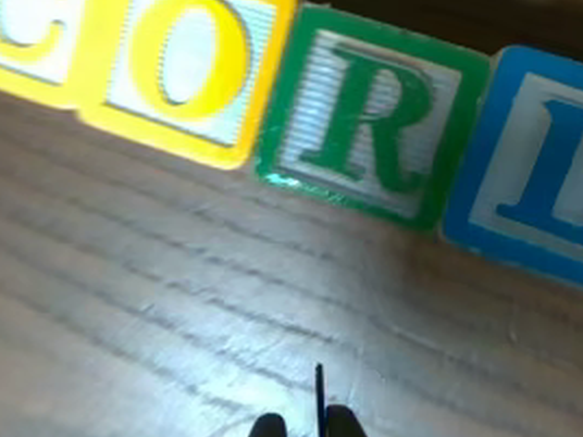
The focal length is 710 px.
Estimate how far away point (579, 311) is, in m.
0.130
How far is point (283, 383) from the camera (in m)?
0.143
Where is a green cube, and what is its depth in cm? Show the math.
Pixel: (377, 85)
Opposite edges: (274, 87), (465, 146)
Apparent span = sqrt((465 - 274)^2 + (146 - 87)^2) = 200 px
Actual span: about 2.9 cm
Distance = focal length * actual span / apparent span = 710 * 2.9 / 200 = 10.3 cm
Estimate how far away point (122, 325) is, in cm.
14.8
